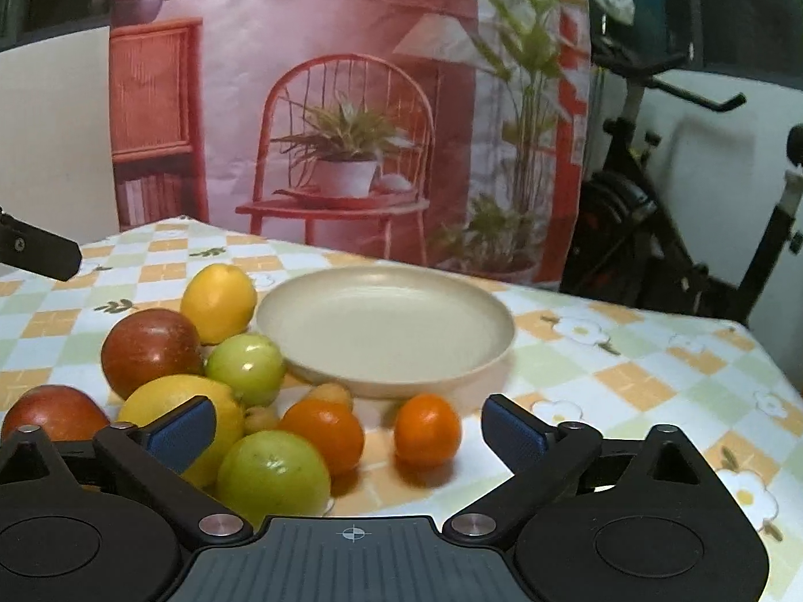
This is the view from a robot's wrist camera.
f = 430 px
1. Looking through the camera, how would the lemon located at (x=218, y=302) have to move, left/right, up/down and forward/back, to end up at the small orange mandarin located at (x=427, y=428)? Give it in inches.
5.1 in right, 2.3 in down and 4.0 in back
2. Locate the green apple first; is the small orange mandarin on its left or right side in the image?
right
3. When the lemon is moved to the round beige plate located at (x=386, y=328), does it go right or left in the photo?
right
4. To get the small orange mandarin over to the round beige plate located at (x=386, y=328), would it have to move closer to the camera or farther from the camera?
farther
